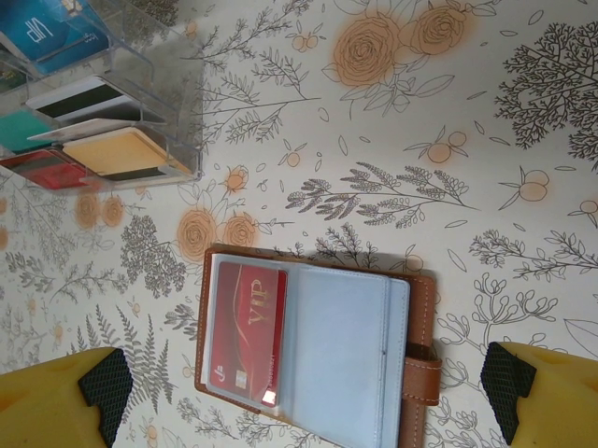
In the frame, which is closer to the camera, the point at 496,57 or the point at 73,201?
the point at 496,57

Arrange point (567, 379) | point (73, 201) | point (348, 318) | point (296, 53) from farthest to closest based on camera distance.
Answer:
point (73, 201), point (296, 53), point (348, 318), point (567, 379)

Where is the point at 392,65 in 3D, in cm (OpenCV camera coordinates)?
(5.2, -9.0, 20.6)

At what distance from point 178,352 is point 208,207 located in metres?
0.115

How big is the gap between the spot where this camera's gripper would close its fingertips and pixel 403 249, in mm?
121

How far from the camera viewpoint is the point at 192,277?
0.276 m

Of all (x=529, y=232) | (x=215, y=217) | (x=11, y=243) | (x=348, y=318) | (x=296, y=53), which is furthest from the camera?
(x=11, y=243)

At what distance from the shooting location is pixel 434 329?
0.190m

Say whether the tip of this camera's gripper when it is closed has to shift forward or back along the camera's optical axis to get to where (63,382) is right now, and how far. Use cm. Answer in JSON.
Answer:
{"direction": "back", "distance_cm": 2.2}

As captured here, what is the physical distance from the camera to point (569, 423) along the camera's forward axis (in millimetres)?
66

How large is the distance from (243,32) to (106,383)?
249mm

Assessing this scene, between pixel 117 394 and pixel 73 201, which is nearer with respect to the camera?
pixel 117 394

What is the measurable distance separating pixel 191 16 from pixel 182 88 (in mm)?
58

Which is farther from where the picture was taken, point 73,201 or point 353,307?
point 73,201

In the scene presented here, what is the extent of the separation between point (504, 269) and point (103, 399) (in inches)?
6.76

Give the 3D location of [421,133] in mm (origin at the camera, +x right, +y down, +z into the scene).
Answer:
(65, -49, 197)

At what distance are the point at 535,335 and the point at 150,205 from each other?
27.8 centimetres

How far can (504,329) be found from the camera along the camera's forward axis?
0.174 meters

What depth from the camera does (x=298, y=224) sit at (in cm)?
23.2

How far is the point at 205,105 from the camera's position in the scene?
10.90 inches

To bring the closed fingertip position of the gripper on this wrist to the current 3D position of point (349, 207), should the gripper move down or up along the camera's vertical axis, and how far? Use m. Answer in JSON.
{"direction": "up", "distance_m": 0.045}

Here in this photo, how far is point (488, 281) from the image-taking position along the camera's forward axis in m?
0.179

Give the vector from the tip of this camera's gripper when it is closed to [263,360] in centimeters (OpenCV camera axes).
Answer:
(-2.5, 5.0, 13.5)

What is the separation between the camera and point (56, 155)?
285mm

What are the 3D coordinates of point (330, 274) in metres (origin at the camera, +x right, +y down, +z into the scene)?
(0.016, 0.028, 0.203)

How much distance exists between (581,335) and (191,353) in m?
0.242

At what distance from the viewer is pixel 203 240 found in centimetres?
27.2
